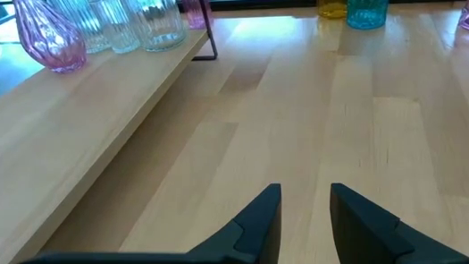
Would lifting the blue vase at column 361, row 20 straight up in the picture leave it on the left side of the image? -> no
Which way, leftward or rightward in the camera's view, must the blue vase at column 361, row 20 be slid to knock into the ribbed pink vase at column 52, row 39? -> leftward
